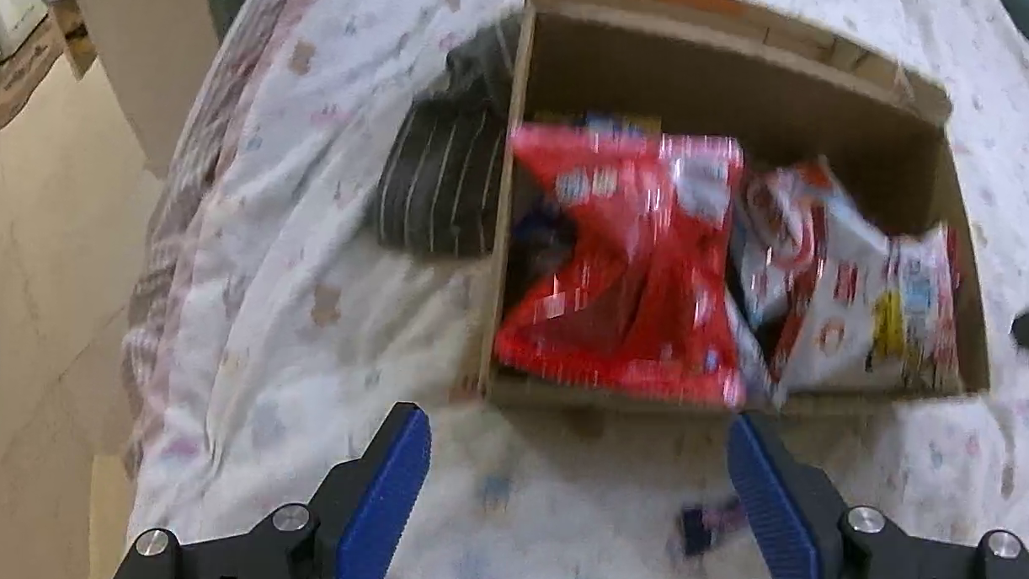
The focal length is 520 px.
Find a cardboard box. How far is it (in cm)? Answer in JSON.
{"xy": [692, 57], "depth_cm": 25.7}
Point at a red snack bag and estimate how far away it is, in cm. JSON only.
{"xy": [631, 316], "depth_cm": 19.0}
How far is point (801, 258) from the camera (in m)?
0.26
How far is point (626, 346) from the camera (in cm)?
19.3
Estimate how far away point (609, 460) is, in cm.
25.7
